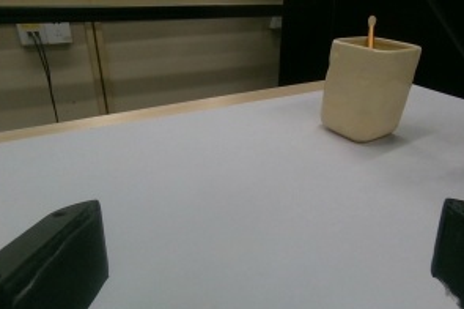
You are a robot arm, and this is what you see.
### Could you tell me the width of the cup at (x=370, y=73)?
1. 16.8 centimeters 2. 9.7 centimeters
2

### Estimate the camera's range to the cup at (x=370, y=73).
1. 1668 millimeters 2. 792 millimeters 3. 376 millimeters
3

